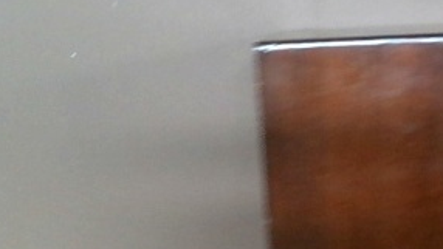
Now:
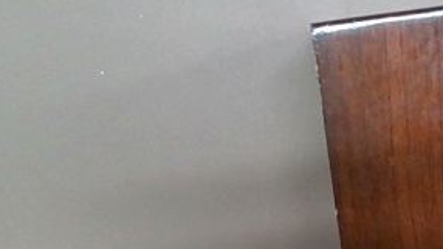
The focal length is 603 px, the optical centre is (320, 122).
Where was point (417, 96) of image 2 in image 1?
[351, 120]
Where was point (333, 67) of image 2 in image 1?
[273, 85]
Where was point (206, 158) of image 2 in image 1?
[168, 146]
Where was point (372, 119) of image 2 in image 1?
[307, 138]
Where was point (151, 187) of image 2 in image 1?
[113, 169]
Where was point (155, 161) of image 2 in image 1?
[119, 145]
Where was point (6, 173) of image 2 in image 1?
out of view
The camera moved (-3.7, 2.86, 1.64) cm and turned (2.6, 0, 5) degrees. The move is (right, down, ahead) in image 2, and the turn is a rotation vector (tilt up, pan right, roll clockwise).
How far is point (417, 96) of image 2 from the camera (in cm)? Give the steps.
In image 1: (351, 120)
Lens distortion: small
With the camera's turn undone = (351, 120) rotated by (-2.6, 0, -5) degrees = (352, 145)
Shift in x = 352 − 417 = -65 px
Pixels from centre = 352 − 320 = 32 px
Depth = (focal length × move right − pixels from centre × move ahead) / shift = (603 × (-3.7) − 32 × 1.64) / (-65) = (-2231.1 − 52.48) / (-65) = -2283.58 / (-65) = 35.1 cm
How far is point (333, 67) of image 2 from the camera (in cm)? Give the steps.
In image 1: (273, 85)
Lens distortion: small
With the camera's turn undone = (273, 85) rotated by (-2.6, 0, -5) degrees = (271, 117)
Shift in x = 271 − 333 = -62 px
Pixels from centre = 271 − 320 = -49 px
Depth = (focal length × move right − pixels from centre × move ahead) / shift = (603 × (-3.7) − (-49) × 1.64) / (-62) = (-2231.1 − (-80.36)) / (-62) = -2150.74 / (-62) = 34.7 cm
